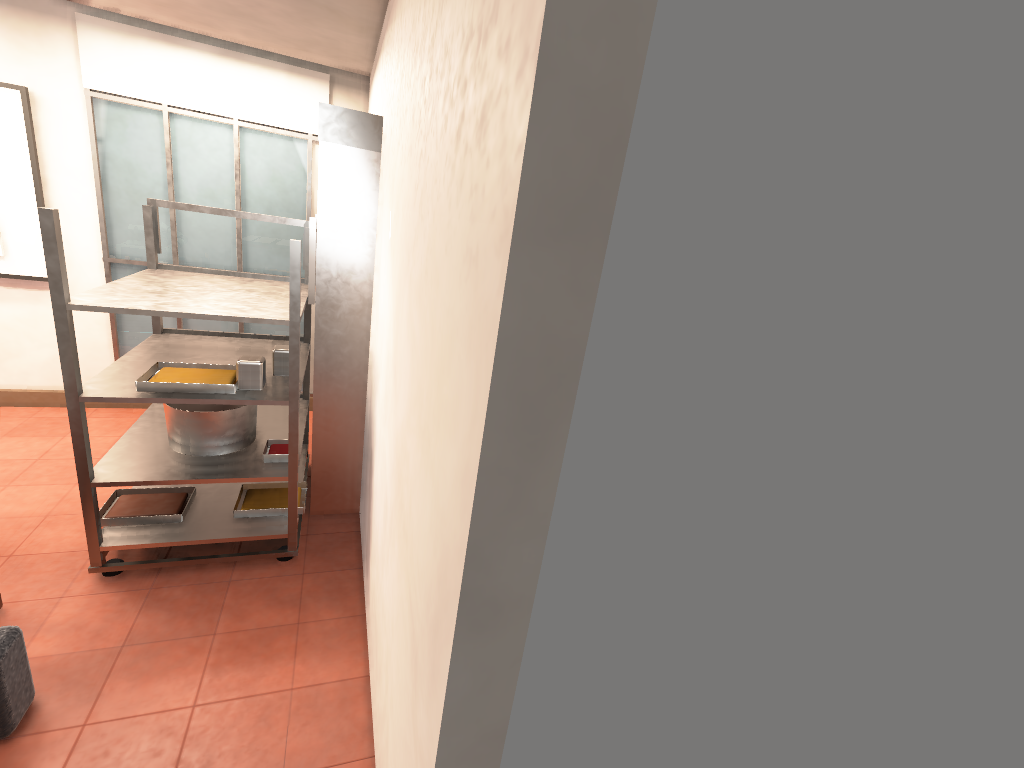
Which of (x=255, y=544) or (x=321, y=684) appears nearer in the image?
(x=321, y=684)

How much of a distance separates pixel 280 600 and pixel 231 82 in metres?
3.617

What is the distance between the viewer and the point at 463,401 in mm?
751

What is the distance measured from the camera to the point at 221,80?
3497 millimetres

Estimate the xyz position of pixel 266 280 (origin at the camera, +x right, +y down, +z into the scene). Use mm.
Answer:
(-1580, -666, 3066)

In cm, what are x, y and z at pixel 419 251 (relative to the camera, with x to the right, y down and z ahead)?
(-23.4, -33.6, 120.7)

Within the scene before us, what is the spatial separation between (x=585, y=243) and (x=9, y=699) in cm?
240.6

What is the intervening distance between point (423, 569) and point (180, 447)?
2.135 meters

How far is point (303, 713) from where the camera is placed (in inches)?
73.69

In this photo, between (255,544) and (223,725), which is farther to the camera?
(255,544)

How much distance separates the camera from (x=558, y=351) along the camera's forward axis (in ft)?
2.107

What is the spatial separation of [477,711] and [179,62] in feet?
14.682

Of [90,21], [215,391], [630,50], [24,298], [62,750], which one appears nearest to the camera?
[630,50]

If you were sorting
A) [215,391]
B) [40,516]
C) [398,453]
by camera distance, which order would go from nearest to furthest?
1. [398,453]
2. [215,391]
3. [40,516]

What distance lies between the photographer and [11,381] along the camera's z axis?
147.02 inches

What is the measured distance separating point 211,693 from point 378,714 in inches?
29.16

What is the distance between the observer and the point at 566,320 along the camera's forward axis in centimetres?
63.0

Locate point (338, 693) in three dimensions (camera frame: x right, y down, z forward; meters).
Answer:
(-0.717, 1.279, 1.969)

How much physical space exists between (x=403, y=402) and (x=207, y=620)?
171.5 cm

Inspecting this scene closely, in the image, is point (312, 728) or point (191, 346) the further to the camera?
point (191, 346)

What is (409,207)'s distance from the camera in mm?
1407

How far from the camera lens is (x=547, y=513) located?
733 mm

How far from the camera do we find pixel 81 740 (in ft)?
5.480
